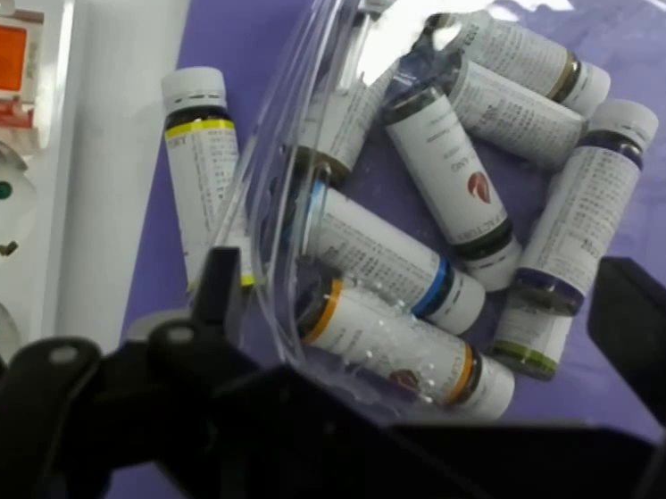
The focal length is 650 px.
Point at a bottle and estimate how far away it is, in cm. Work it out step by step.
Pixel: (200, 171)
Edges: (171, 183), (235, 172)
Span in pixels = √((235 - 171)² + (183 - 172)²) = 65 px
Physical span ≈ 2.1 cm
Depth = focal length · physical span / span in pixels = 650 · 2.1 / 65 = 21.0 cm
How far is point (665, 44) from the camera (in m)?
0.29
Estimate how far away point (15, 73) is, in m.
0.20
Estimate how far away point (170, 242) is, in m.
0.23
